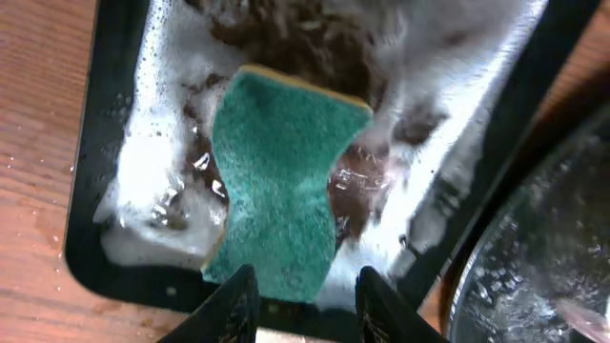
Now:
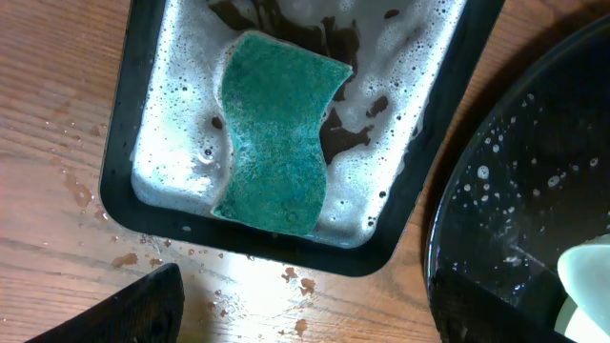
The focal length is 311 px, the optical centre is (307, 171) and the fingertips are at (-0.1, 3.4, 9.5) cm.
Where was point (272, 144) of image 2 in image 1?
[272, 204]
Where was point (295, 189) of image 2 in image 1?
[299, 250]
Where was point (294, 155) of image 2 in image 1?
[297, 212]
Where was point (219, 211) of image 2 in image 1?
[210, 274]
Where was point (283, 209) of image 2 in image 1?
[284, 273]
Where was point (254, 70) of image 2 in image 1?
[251, 117]
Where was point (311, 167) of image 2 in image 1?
[316, 223]
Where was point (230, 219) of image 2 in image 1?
[222, 282]
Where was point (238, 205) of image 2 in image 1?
[232, 266]
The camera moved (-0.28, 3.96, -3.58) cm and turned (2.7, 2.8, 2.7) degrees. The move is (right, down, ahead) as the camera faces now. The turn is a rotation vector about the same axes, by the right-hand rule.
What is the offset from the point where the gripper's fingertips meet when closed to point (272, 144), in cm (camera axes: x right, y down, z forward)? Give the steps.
Match in image 1: (272, 204)
Lens distortion: small
Corrected for the turn = (272, 204) rotated by (-2.7, -2.8, -2.7) degrees = (258, 221)
Parallax in y = 221 − 144 = 77 px
Pixels from centre = 221 − 171 = 50 px
Depth = (focal length × move down − pixels from centre × move ahead) ÷ parallax = (311 × 3.96 − 50 × (-3.58)) ÷ 77 = (1231.56 − (-179)) ÷ 77 = 1410.56 ÷ 77 = 18.3 cm
Right of the camera = (x − centre x) × depth ÷ focal length = (272 − 307) × 18.3 ÷ 311 = -2.1 cm
Down from the camera = (y − centre y) × depth ÷ focal length = (144 − 171) × 18.3 ÷ 311 = -1.6 cm
From the fingertips = (right, down, depth) − fingertips = (-2.1, -1.6, 18.3) − (-0.1, 3.4, 9.5) = (-2.0, -5.0, 8.8) cm
Is that point where the fingertips would close? no
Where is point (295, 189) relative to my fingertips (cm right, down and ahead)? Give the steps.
Match in image 1: (299, 250)
Lens distortion: small
Corrected for the turn = (299, 250) rotated by (-2.7, -2.8, -2.7) degrees = (288, 267)
Parallax in y = 267 − 189 = 78 px
Pixels from centre = 267 − 171 = 96 px
Depth = (focal length × move down − pixels from centre × move ahead) ÷ parallax = (311 × 3.96 − 96 × (-3.58)) ÷ 78 = (1231.56 − (-343.68)) ÷ 78 = 1575.24 ÷ 78 = 20.2 cm
Right of the camera = (x − centre x) × depth ÷ focal length = (295 − 307) × 20.2 ÷ 311 = -0.8 cm
Down from the camera = (y − centre y) × depth ÷ focal length = (189 − 171) × 20.2 ÷ 311 = 1.2 cm
From the fingertips = (right, down, depth) − fingertips = (-0.8, 1.2, 20.2) − (-0.1, 3.4, 9.5) = (-0.7, -2.2, 10.7) cm
Is that point where the fingertips would close? no
